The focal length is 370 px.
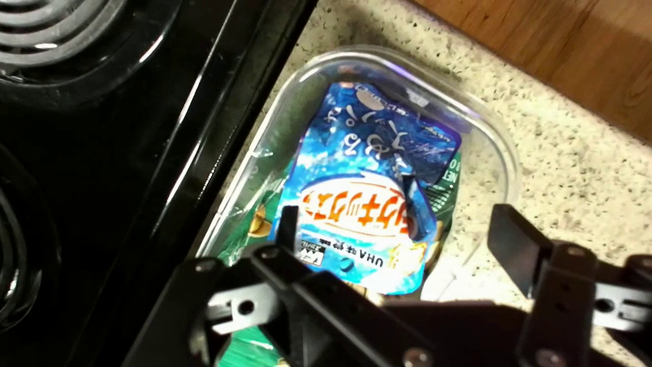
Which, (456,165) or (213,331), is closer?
(213,331)

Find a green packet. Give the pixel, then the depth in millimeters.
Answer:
(249, 347), 205 millimeters

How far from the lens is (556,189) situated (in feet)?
0.817

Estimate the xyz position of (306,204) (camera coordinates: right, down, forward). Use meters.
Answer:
(-0.011, 0.010, 0.186)

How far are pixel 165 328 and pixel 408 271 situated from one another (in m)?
0.124

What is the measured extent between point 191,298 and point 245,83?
16.8 centimetres

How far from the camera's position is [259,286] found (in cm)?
10.9

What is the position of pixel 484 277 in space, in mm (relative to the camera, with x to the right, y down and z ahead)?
(113, 67, 270)

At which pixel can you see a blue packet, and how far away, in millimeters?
(351, 157), 181 millimeters

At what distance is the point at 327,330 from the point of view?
0.082 meters

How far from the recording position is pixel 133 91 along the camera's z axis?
0.234 meters

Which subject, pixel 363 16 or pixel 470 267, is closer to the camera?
pixel 363 16

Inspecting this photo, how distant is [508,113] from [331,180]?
0.139 m

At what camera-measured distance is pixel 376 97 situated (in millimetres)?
199

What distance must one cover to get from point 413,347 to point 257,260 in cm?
5.7

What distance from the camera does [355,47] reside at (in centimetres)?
25.2

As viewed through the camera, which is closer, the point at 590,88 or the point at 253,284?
the point at 253,284

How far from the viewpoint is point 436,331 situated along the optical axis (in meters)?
0.087

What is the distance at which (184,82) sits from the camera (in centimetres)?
22.6
